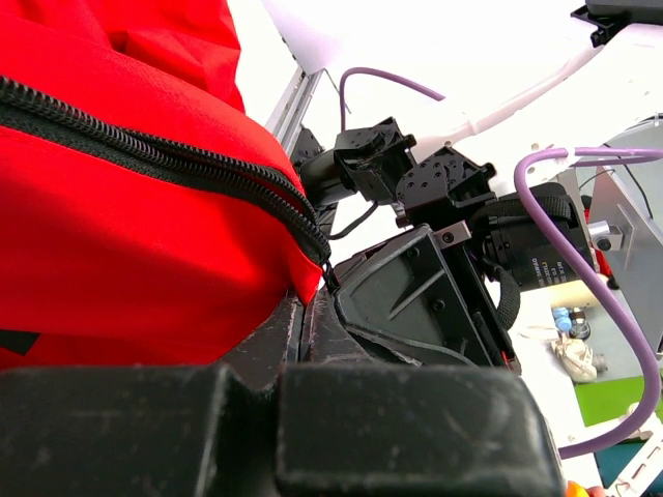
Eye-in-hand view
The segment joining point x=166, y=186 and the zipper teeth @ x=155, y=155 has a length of 0.01 m.
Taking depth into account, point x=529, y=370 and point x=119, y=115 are 2.46 m apart.
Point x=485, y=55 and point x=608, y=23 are 0.34 m apart.
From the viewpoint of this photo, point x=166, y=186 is 0.12 m away.
